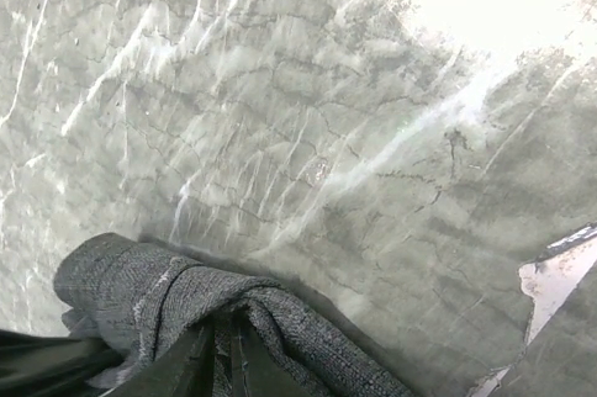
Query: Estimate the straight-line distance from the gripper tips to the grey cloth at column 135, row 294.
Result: 3.0 centimetres
